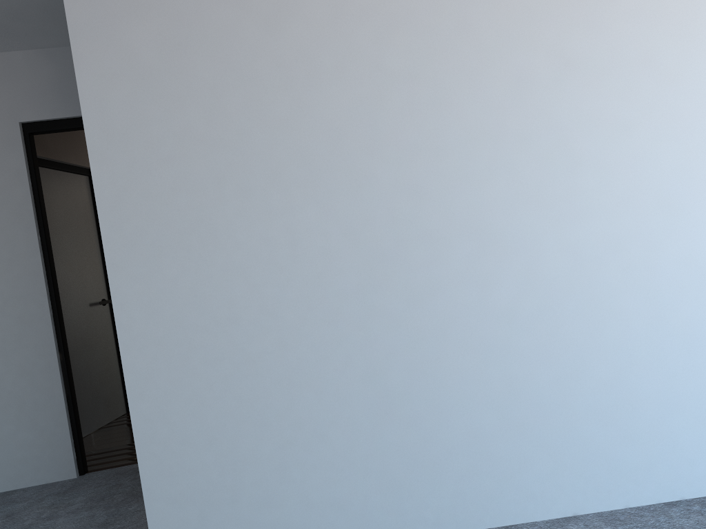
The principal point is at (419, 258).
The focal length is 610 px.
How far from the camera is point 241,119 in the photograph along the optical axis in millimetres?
2170

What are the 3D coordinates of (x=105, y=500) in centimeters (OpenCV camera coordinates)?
(-161, 124, 309)

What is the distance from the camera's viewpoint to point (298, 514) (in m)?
2.21

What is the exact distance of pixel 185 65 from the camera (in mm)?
2165

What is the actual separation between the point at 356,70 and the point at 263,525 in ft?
5.51

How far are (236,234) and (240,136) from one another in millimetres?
351

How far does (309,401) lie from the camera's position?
7.20 ft

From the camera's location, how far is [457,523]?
7.24 feet

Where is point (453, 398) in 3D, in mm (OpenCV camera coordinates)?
(121, 508, 2197)

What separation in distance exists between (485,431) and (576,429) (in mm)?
328

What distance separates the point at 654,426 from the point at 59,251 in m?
4.31

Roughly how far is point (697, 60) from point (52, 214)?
4.44 metres

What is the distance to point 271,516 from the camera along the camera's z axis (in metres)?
2.21

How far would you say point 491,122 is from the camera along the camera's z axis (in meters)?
2.17

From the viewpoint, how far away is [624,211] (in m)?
2.18

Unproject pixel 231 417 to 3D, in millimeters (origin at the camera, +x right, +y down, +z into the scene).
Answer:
(-682, 574, 2195)

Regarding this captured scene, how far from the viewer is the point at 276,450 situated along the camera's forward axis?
7.22ft

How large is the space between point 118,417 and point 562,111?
453cm
